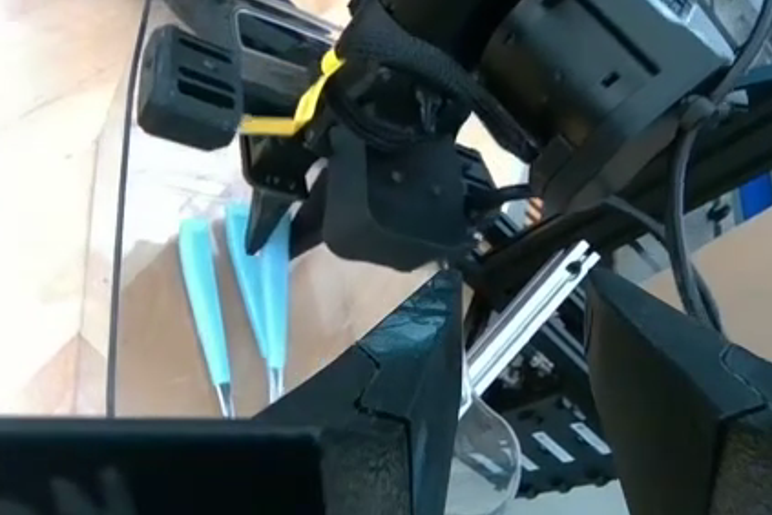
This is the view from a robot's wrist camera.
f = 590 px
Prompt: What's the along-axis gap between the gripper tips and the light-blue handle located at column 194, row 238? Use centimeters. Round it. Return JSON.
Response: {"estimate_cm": 19}

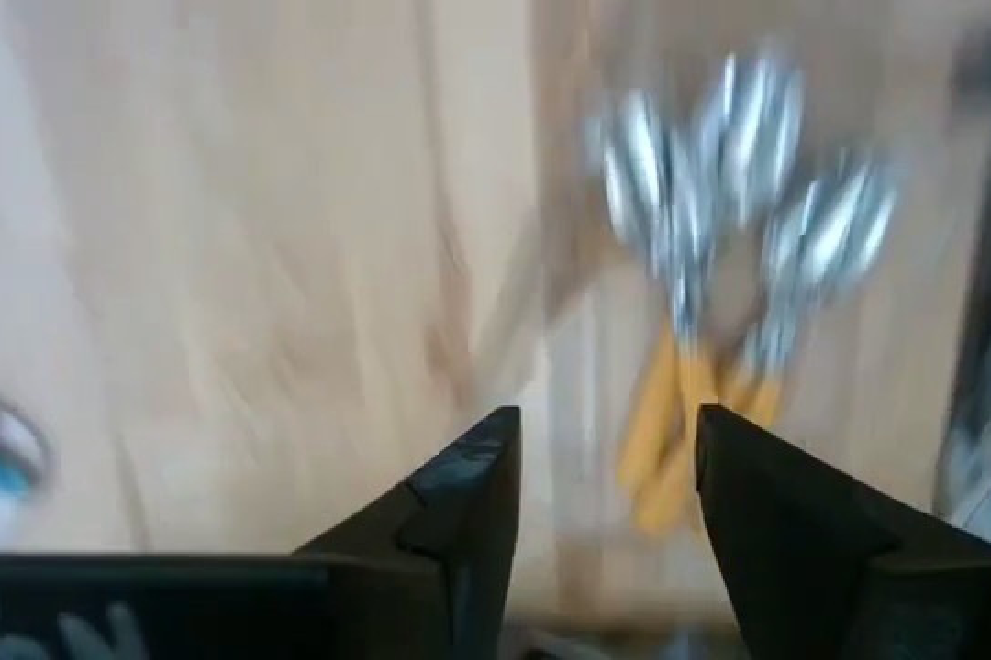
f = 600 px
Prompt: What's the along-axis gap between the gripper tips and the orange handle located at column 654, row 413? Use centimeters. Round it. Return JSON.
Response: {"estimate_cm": 15}

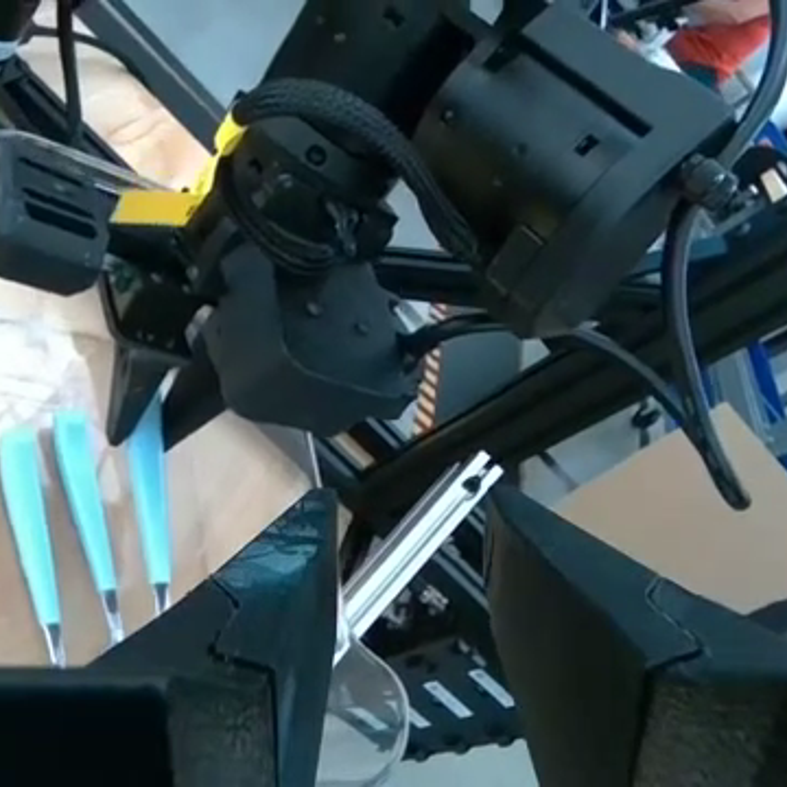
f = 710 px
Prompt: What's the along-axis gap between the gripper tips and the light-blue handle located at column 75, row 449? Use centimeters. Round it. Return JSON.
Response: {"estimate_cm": 21}

